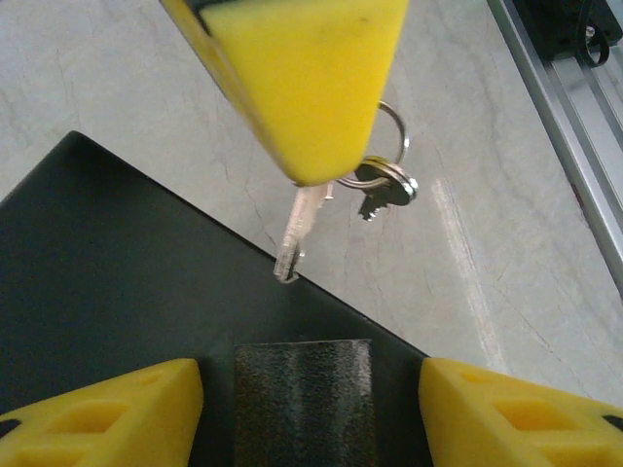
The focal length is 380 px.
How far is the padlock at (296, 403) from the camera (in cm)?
8.6
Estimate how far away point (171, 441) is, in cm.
7.7
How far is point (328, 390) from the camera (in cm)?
8.7
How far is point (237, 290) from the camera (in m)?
0.10
